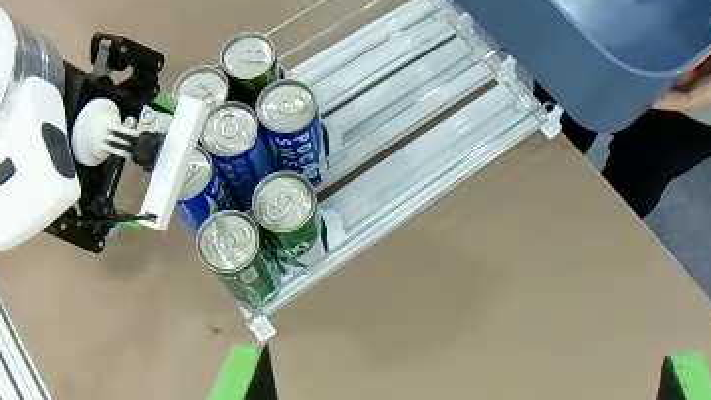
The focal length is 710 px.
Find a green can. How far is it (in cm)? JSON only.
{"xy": [286, 204], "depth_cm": 55.6}
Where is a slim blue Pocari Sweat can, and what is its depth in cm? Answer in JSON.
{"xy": [203, 199], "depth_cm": 56.7}
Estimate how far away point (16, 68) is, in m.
0.318
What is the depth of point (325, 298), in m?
0.669
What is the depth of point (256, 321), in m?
0.643
